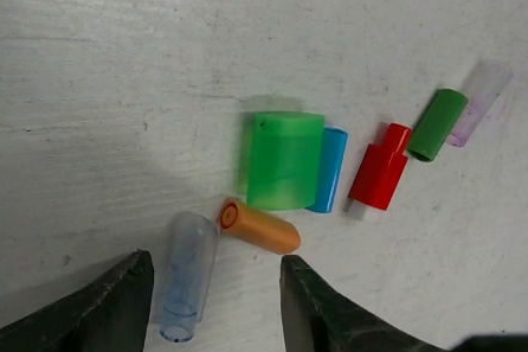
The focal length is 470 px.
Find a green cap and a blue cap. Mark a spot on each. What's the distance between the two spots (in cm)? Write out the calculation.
Green cap: at (288, 139), depth ≈ 14.7 cm
Blue cap: at (335, 136), depth ≈ 16.4 cm
Difference in the image plane ≈ 1.9 cm
Depth difference = 16.4 - 14.7 = 1.7 cm
Total distance = √(difference in the image plane² + depth difference²) = √(1.9² + 1.7²) = 2.5 cm
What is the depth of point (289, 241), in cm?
16.9
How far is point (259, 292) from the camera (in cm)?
18.4
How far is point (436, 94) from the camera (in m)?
0.20
